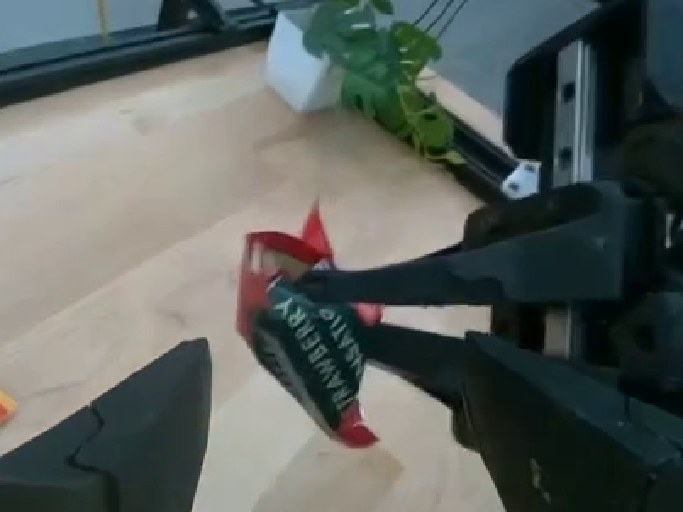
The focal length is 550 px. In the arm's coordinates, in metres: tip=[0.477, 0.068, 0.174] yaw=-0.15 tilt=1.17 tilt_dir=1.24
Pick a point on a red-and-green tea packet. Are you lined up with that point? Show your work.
Red-and-green tea packet: at (309, 336)
Spot straight below the gripper: (294, 396)
Error right in the image ≈ -0.001 m
Error up in the image ≈ 0.010 m
Image right, in the arm's axes = (cos(yaw), sin(yaw)) = (cos(-0.15), sin(-0.15)) = (0.989, -0.149)
Image up, in the arm's axes = (-sin(yaw), cos(yaw)) = (0.149, 0.989)
Move = error right × image right + error up × image up = -0.001 × (0.989, -0.149) + 0.010 × (0.149, 0.989) = (0.001, 0.010) m
Goal = tip + move = (0.477, 0.068) + (0.001, 0.010) = (0.478, 0.078) m
Distance to move = √(0.001² + 0.010²) = 0.010 m
Lined up (within 0.02 m)? 0.010 < 0.02, so yes
